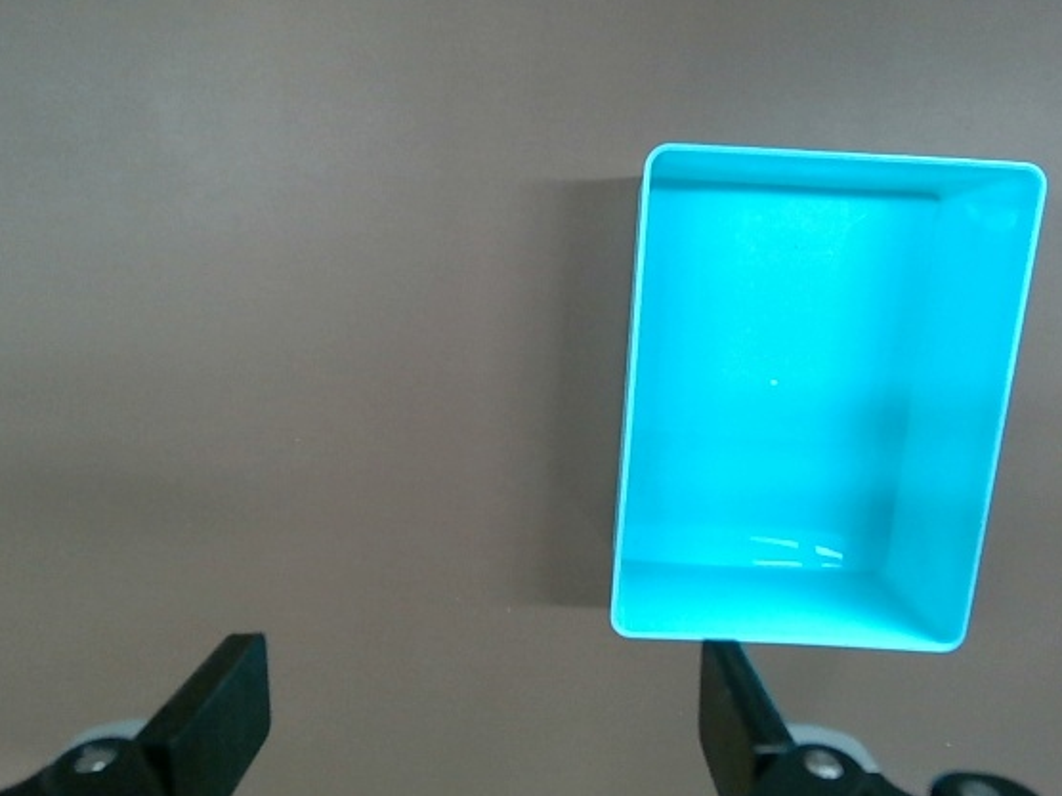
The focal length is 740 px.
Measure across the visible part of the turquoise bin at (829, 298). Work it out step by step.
True size ≈ 25.2 cm
Edge pixels: (628, 386), (1005, 412)
Size in the image = sqrt((1005 - 628)^2 + (412 - 386)^2) = 378 px
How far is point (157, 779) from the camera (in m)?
0.11
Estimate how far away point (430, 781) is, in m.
0.64
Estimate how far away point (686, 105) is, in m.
0.53
